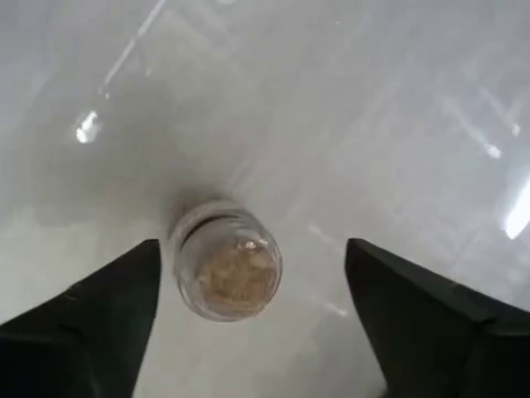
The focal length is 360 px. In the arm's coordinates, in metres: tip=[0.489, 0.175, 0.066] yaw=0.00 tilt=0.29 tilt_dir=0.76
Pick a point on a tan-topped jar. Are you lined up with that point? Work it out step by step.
Tan-topped jar: pixel (226, 260)
Where the gripper would land: (242, 238)
Offset right in the picture ≈ -0.007 m
Offset up in the picture ≈ -0.007 m
Picture right, in the arm's axes = (cos(yaw), sin(yaw)) = (cos(0.00), sin(0.00)) = (1.000, 0.000)
Picture up, in the arm's axes = (-sin(yaw), cos(yaw)) = (0.000, 1.000)
Move = offset right * picture right + offset up * picture up = -0.007 * (1.000, 0.000) + (-0.007) * (0.000, 1.000) = (-0.007, -0.007) m
Target = tip + move = (0.489, 0.175) + (-0.007, -0.007) = (0.482, 0.168) m
Length of the move = sqrt((-0.007)^2 + (-0.007)^2) = 0.010 m
Lined up (within 0.02 m)? 0.010 < 0.02, so yes
